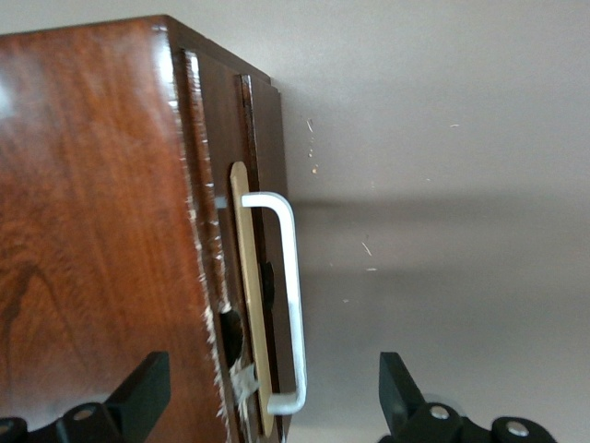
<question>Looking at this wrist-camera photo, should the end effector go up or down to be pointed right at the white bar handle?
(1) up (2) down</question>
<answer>(2) down</answer>
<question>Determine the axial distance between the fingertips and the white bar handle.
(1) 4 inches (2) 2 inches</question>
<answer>(1) 4 inches</answer>
